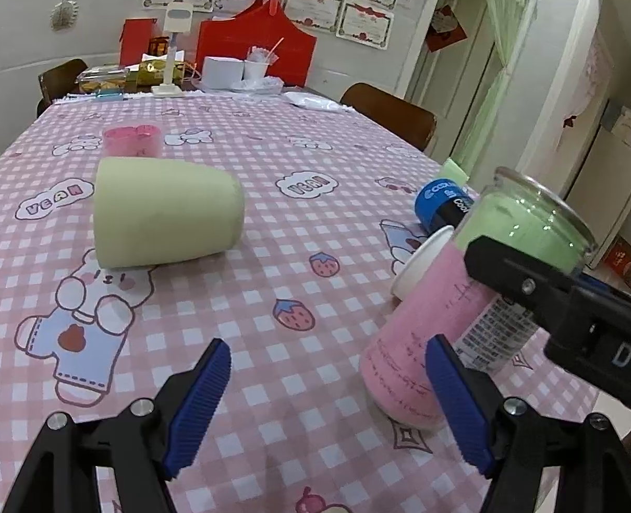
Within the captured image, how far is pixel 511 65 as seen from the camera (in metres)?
1.631

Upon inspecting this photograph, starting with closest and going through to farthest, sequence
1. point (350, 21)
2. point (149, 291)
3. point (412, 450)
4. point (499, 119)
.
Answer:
1. point (412, 450)
2. point (149, 291)
3. point (350, 21)
4. point (499, 119)

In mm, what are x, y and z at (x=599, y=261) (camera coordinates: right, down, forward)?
(3015, 46, 2428)

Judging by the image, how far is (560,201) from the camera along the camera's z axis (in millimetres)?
101

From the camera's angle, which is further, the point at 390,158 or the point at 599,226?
the point at 599,226

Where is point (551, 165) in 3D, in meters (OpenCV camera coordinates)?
(2.307, -0.897, 2.435)

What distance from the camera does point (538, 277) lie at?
8.8 centimetres

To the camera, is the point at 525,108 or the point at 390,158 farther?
the point at 525,108

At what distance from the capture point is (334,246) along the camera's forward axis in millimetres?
300

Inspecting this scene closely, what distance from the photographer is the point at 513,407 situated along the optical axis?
0.226 feet

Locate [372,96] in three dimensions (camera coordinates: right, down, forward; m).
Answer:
(0.192, -0.549, 0.995)

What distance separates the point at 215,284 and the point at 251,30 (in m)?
1.001

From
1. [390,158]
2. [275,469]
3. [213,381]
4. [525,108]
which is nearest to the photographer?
[213,381]

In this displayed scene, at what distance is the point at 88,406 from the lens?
0.126 metres

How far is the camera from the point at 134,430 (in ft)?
0.211

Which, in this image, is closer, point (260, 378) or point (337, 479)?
point (337, 479)

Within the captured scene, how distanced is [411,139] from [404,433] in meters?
0.871

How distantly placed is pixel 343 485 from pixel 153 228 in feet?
0.604

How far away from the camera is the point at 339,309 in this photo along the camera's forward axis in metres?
0.235

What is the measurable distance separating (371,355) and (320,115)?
0.687m

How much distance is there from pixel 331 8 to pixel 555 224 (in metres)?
1.426

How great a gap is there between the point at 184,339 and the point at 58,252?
0.461ft

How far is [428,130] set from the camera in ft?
2.762
